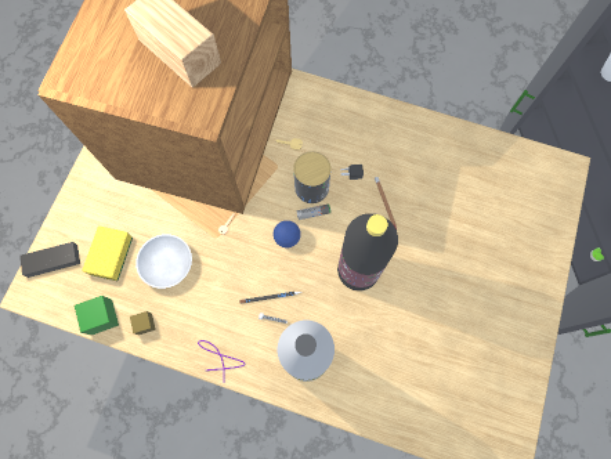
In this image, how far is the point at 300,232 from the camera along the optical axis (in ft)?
3.503

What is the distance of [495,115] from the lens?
206.6 cm

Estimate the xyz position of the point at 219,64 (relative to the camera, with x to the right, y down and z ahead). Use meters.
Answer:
(-0.136, -0.261, 0.824)

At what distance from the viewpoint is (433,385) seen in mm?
1005

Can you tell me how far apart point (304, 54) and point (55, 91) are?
58.51 inches

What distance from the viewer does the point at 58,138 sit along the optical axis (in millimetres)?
2046

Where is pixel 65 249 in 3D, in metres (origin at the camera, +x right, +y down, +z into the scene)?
(-0.484, 0.041, 1.066)

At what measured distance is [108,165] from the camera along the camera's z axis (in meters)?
1.053

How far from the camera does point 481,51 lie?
2.155 metres

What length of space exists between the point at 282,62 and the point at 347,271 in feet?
1.695

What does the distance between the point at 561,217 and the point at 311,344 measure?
687mm

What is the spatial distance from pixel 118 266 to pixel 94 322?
12.1cm

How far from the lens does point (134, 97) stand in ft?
2.662

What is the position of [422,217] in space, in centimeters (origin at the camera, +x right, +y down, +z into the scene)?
(25.0, -2.5, 110.6)

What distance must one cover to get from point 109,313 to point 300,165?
466mm

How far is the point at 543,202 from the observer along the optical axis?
111.4 cm

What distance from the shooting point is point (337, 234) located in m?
1.096
